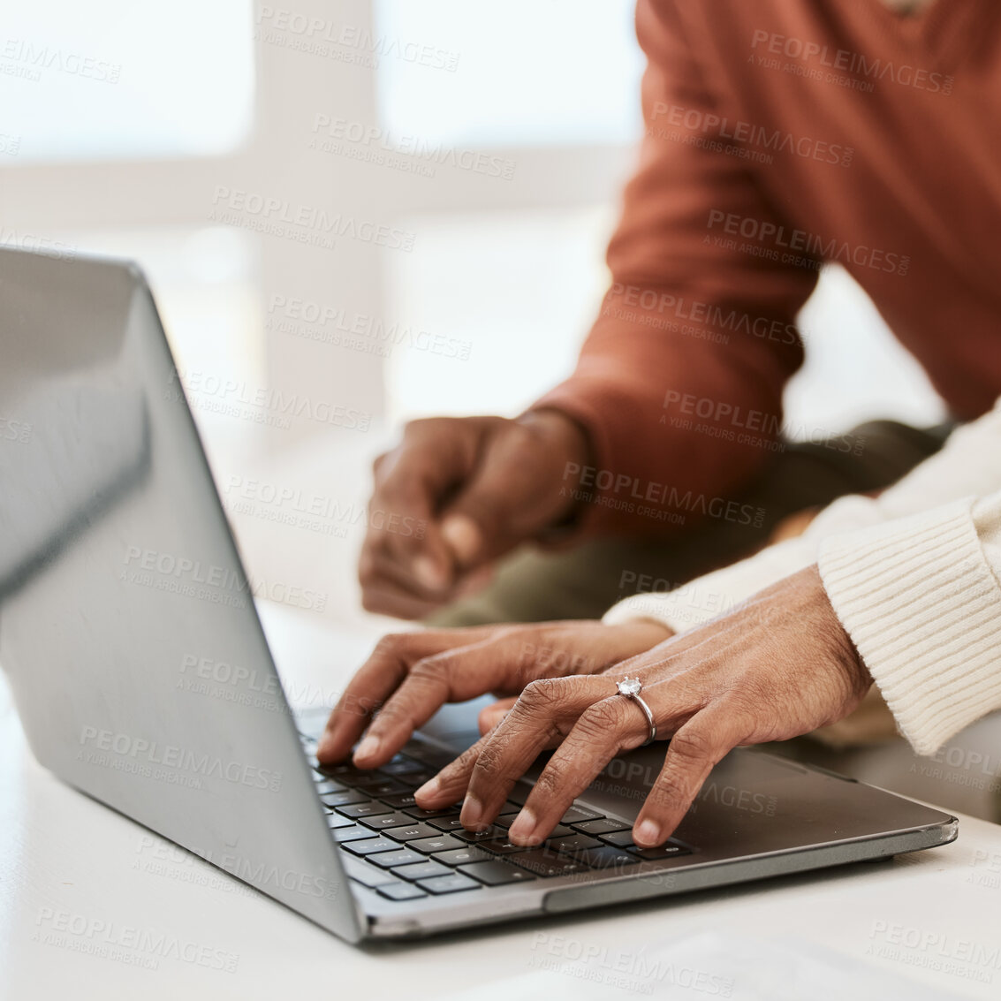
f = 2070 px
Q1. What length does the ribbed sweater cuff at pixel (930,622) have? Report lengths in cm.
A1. 9.4 centimetres

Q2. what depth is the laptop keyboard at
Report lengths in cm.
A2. 77.3 centimetres

